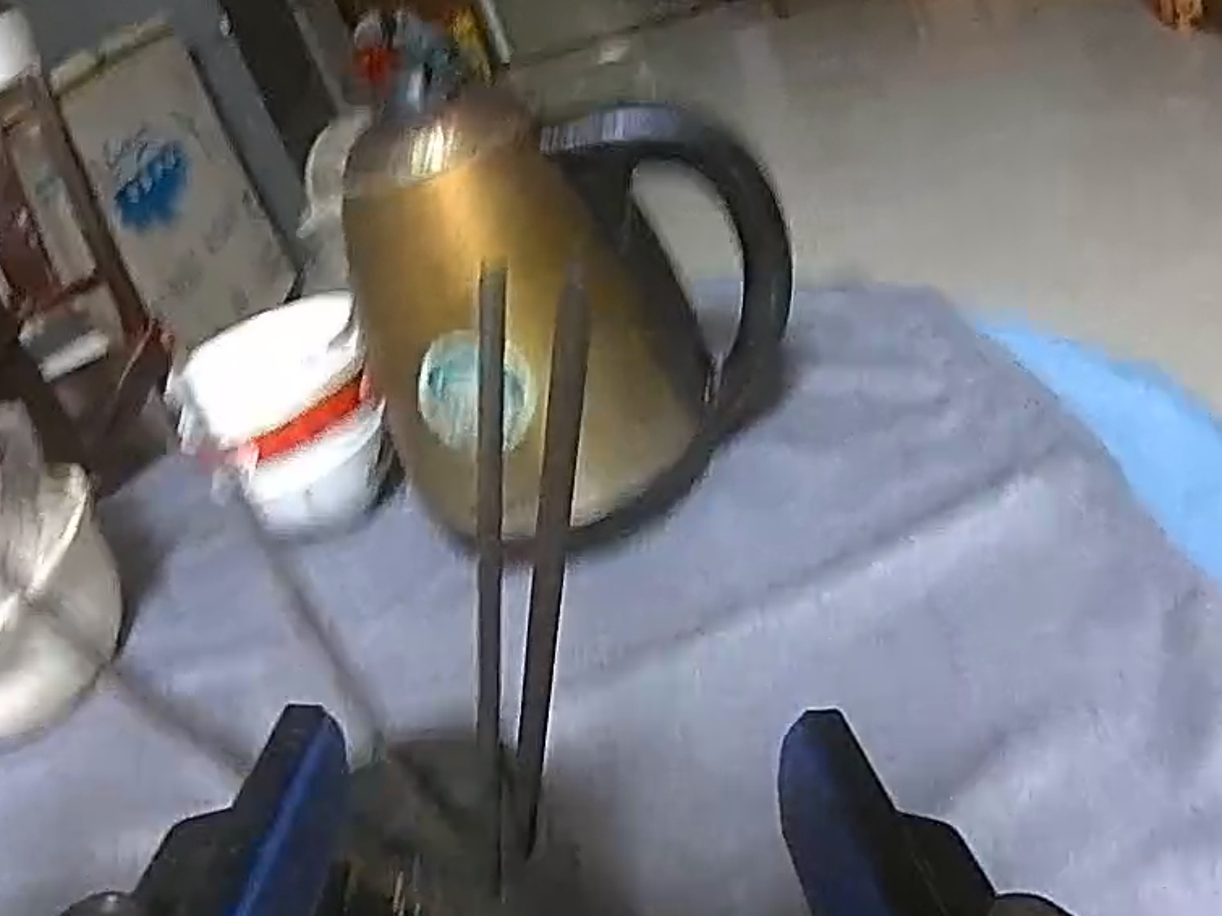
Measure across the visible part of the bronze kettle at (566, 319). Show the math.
True span ≈ 20.0 cm
Edges: (353, 292), (780, 348)
Apparent span = √((780 − 353)² + (348 − 292)²) = 431 px
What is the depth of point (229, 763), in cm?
40.6
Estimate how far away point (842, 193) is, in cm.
218.4
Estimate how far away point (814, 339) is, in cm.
55.9
